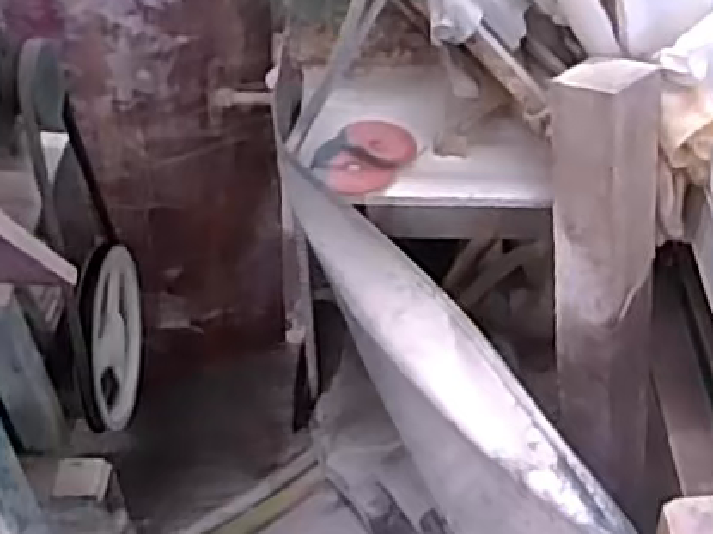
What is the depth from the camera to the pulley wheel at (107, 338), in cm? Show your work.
Opposite edges: (111, 241), (111, 435)
Real size across the view ≈ 21.7 cm
Apparent size = 435 - 241 = 194 px
Focal length ≈ 970 px
Depth = focal length × real size / apparent size = 970 × 21.7 / 194 = 108.5 cm
